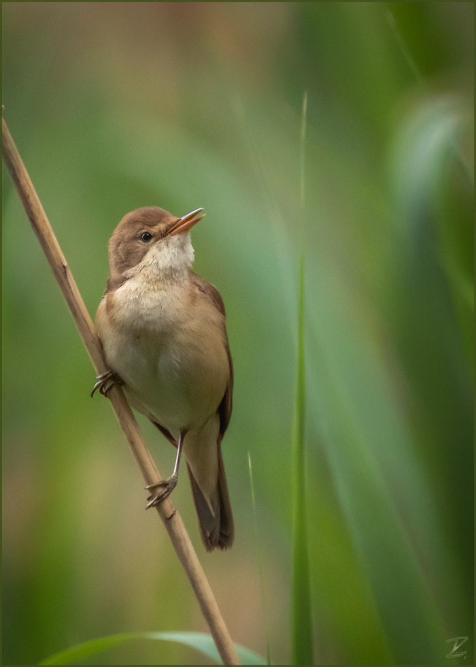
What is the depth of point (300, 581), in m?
3.320
